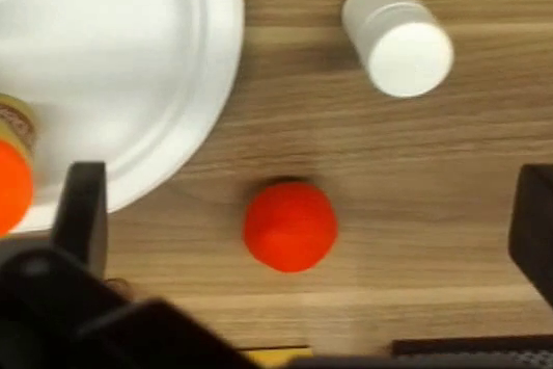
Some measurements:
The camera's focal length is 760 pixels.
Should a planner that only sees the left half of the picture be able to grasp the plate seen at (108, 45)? yes
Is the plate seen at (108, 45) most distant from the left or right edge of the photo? right
